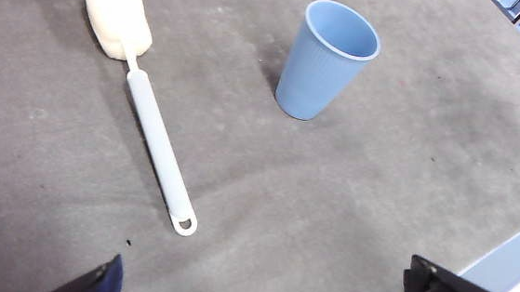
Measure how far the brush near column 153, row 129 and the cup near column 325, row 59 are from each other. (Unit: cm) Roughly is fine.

17

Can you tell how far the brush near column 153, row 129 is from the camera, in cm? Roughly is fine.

37

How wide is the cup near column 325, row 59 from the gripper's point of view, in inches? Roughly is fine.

3

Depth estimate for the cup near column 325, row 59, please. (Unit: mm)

402

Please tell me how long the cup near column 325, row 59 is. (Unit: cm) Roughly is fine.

12

